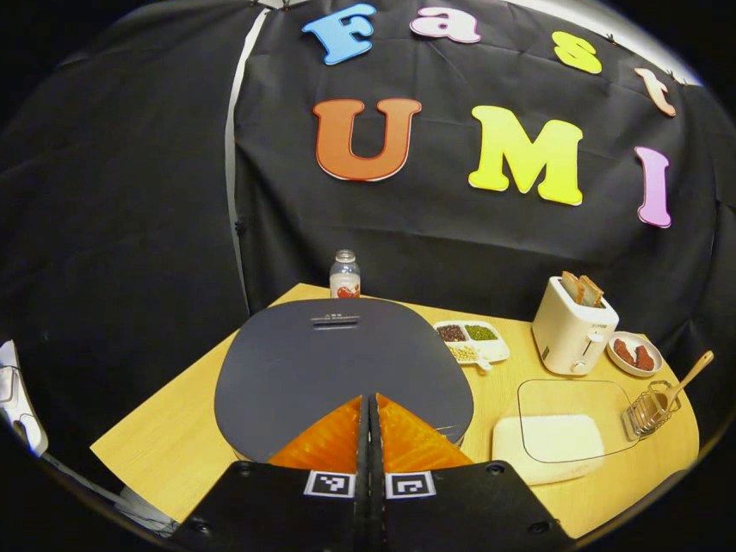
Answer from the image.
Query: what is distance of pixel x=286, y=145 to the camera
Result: 71.0 cm, roughly.
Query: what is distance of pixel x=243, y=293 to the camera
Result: 94.6 cm, roughly.
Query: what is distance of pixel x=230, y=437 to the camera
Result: 12.9 cm, roughly.
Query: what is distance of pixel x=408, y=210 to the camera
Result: 71.3 cm, roughly.
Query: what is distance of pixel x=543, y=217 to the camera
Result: 62.0 cm, roughly.
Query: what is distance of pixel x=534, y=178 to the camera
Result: 59.2 cm, roughly.
